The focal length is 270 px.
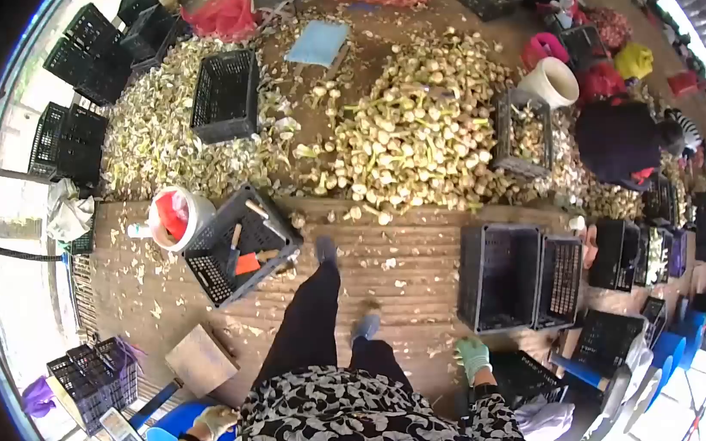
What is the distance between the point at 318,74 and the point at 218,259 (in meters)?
1.102

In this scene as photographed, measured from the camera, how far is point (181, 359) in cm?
105.5

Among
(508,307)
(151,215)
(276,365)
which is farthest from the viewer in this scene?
(508,307)

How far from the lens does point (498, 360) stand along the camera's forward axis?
1.068 meters

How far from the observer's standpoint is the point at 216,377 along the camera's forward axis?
42.06 inches

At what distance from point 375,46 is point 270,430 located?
1.686 m

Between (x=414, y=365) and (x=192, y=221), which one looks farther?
(x=414, y=365)

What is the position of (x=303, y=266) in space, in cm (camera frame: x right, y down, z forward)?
(-22.3, 20.5, 116.6)

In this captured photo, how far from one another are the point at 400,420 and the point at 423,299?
3.196 feet

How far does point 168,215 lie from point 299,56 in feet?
3.158

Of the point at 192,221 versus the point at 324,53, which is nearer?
the point at 192,221

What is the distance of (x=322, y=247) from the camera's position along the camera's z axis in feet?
3.525

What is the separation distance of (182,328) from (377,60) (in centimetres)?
188.8

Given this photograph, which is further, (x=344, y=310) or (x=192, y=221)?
(x=344, y=310)

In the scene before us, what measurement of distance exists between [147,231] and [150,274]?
406mm

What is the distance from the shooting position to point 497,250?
1.108 meters

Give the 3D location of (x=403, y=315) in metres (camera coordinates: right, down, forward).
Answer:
(0.223, 0.431, 1.136)

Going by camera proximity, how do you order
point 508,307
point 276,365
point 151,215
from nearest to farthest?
point 276,365
point 151,215
point 508,307

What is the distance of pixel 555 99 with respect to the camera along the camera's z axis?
1.070m

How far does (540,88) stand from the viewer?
1.127 meters

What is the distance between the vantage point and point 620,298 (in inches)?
44.18

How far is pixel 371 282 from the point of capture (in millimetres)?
1152

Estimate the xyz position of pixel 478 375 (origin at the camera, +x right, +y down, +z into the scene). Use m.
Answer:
(0.249, 0.312, 0.424)
